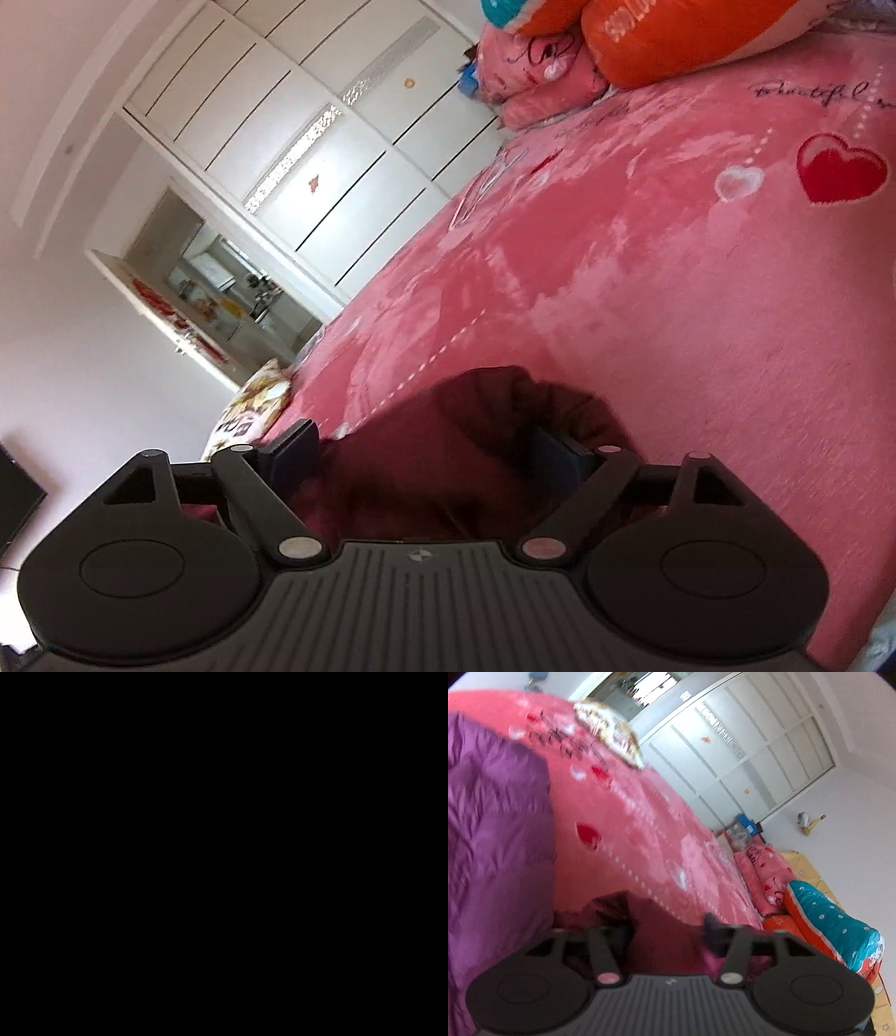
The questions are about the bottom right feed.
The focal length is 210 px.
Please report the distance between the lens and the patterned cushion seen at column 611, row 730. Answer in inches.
Depth: 22 in.
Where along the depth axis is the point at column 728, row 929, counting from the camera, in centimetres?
11 cm.
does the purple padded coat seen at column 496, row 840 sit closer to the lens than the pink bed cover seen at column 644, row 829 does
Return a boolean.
True
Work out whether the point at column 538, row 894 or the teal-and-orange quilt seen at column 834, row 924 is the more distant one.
the teal-and-orange quilt seen at column 834, row 924
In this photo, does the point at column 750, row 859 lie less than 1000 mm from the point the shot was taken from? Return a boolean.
False
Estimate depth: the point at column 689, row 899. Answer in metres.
The point at column 689, row 899 sits about 0.48 m away.
